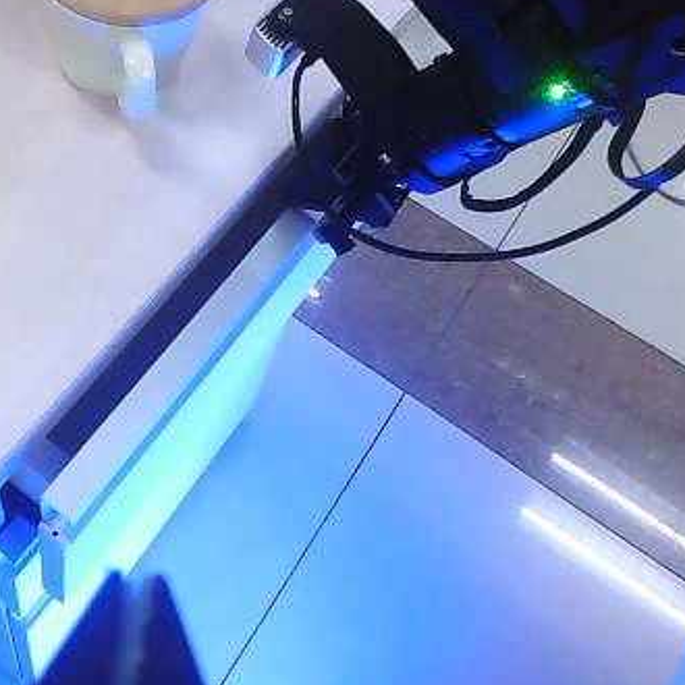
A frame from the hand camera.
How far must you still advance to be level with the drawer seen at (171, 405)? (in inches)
Roughly 11.5 in.
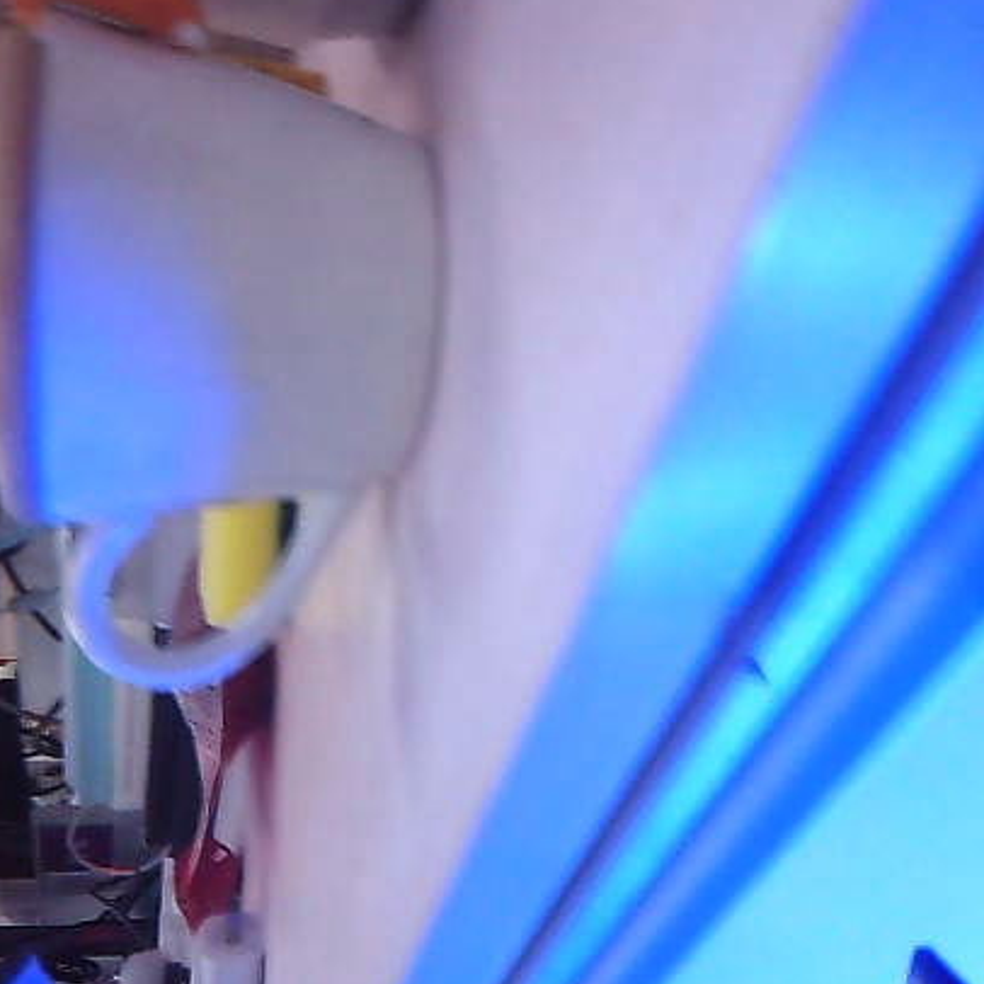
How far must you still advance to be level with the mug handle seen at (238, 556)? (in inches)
Roughly 11.8 in.
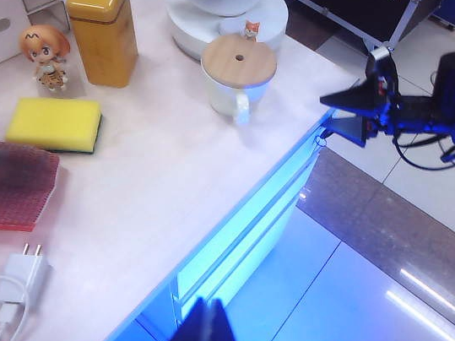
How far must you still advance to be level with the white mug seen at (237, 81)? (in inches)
Roughly 16.5 in.
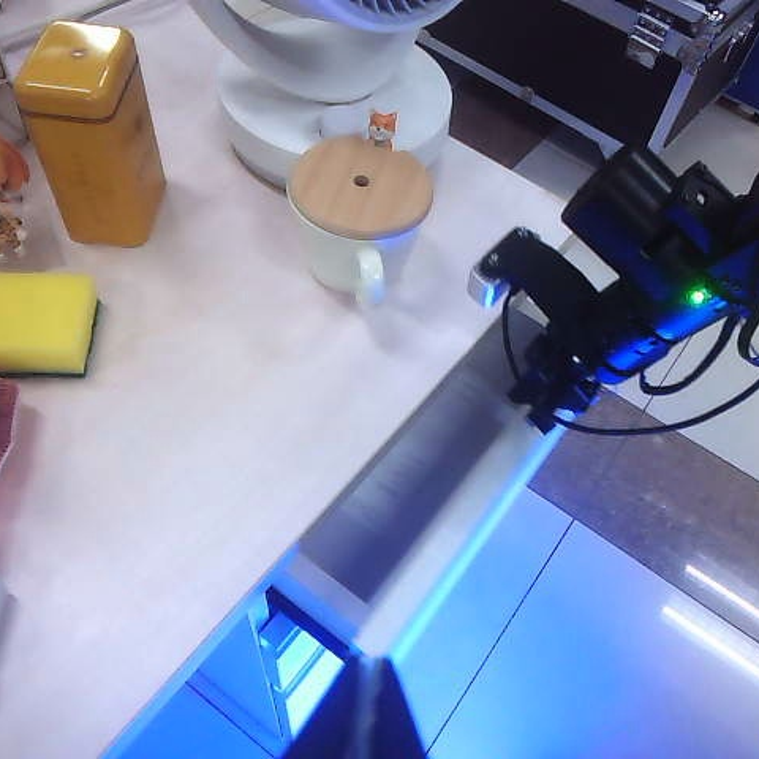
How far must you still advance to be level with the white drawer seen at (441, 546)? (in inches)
Roughly 12.1 in.
